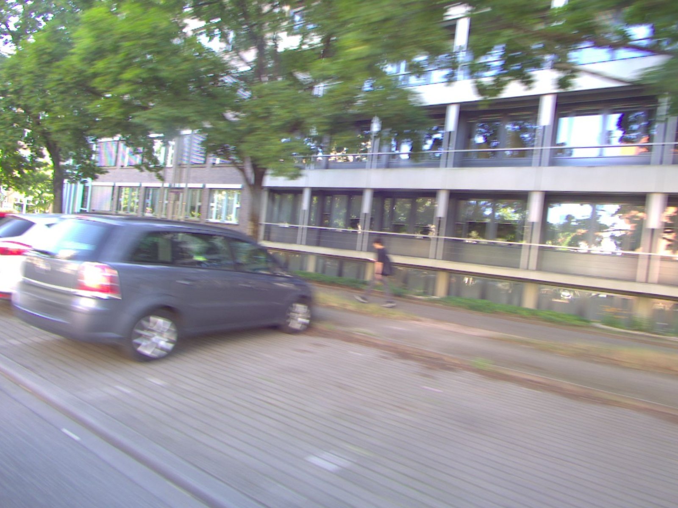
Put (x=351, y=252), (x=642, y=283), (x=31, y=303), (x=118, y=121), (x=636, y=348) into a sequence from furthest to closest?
1. (x=351, y=252)
2. (x=642, y=283)
3. (x=118, y=121)
4. (x=636, y=348)
5. (x=31, y=303)

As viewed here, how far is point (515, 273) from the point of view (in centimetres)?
1556

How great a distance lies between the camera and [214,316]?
17.9 feet

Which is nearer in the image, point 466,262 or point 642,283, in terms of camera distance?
point 642,283

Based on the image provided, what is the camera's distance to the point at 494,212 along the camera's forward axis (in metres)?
17.5

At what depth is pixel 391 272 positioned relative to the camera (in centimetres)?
1078

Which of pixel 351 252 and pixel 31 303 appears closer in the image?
pixel 31 303

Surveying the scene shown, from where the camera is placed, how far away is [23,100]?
13.1 metres

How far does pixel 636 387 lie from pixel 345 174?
16.5 metres

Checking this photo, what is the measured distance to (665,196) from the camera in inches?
523

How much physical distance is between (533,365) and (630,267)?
37.6ft

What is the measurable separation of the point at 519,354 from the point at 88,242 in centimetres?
631

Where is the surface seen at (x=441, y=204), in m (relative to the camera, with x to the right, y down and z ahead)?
(4.36, -2.03, 17.63)

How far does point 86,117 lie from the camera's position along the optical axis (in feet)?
34.8

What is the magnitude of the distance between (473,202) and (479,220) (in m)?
0.81

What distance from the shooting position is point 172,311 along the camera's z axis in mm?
5278

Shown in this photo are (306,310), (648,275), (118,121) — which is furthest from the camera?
(648,275)

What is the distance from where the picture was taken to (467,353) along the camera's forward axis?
6503mm

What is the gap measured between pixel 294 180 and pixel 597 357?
643 centimetres

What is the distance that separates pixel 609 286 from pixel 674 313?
95.9 inches

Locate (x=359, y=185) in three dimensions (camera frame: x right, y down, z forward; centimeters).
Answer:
(101, -313, 1998)

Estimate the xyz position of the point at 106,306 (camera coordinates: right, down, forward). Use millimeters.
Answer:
(-2371, 515, 4392)

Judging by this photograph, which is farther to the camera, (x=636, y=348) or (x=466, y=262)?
(x=466, y=262)
